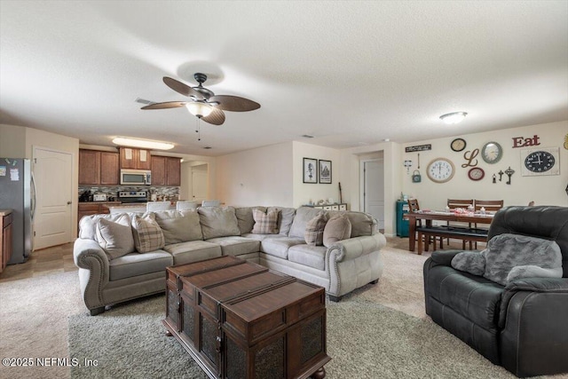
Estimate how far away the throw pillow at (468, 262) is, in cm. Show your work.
Endpoints: (450, 263), (485, 263)
Physical span ≈ 29.6 cm
Span in pixels = 485 - 450 = 35 px
Focal length ≈ 250 px
Depth = focal length · physical span / span in pixels = 250 · 29.6 / 35 = 211.4 cm
